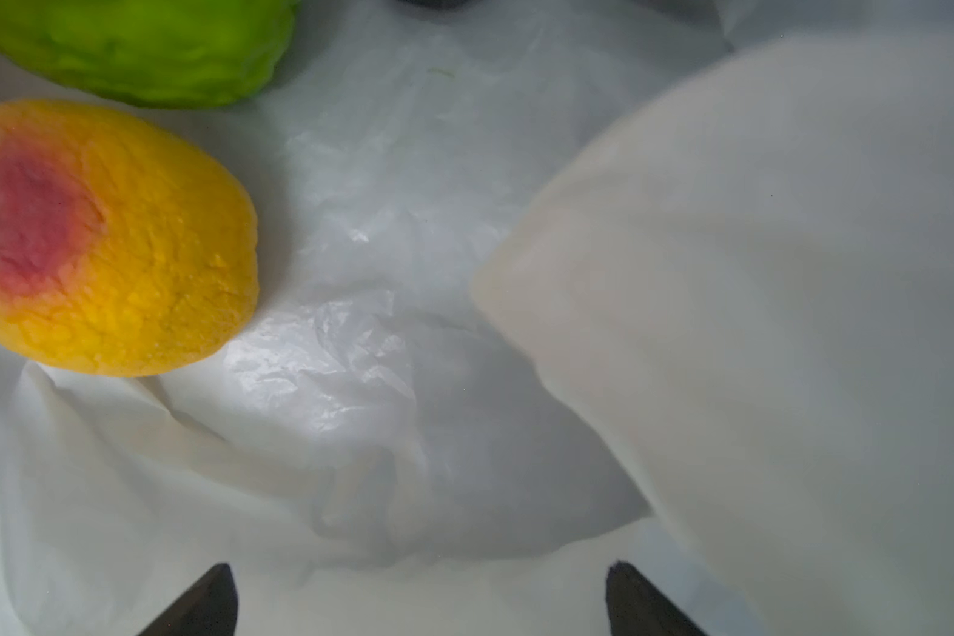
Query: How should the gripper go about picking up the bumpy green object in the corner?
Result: Move toward the upper left until all of it is in view, then close gently around its sides without pinching the white sheet.
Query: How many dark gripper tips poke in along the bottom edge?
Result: There are two dark gripper tips at the bottom edge.
Query: Fingertips to the orange fruit near (104, 238), what's the distance (centimetres)?
Result: 9.7
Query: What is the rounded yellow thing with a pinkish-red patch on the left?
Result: It looks like a mango, possibly an artificial one.
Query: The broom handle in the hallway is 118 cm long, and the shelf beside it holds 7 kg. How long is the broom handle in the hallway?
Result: 118 cm
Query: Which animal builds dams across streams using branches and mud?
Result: The beaver
